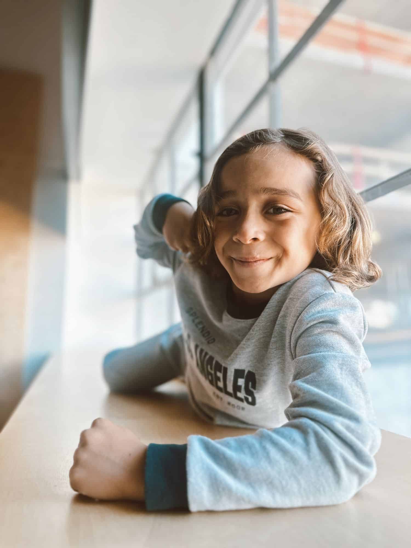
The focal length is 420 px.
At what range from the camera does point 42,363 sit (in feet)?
8.74

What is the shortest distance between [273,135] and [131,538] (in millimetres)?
509

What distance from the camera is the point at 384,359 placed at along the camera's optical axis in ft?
3.59

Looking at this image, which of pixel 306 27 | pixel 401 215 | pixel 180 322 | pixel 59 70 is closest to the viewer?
pixel 401 215

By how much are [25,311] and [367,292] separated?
1.73 meters

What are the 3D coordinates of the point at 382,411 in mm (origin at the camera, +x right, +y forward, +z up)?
(451, 1060, -351)

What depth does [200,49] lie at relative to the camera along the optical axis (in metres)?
2.29

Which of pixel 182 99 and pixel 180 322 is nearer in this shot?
pixel 180 322

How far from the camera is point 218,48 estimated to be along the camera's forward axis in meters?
2.24

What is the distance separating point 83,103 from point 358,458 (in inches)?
103

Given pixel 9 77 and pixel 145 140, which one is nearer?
pixel 9 77

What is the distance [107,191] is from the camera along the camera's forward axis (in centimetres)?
455

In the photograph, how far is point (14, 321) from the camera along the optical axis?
215 centimetres

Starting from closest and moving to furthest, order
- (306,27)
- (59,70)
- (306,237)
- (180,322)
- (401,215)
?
(306,237), (401,215), (180,322), (306,27), (59,70)

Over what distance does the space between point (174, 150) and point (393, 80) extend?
7.70ft

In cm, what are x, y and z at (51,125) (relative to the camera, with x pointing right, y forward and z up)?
(-93, 251, 90)

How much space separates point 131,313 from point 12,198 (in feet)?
8.37

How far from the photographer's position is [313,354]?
0.46 metres

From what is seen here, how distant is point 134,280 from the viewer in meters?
4.58

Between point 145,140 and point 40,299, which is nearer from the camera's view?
point 40,299

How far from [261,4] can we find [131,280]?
3224 millimetres

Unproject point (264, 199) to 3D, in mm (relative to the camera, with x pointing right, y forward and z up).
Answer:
(77, 540, 97)

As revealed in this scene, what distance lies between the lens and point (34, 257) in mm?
2396
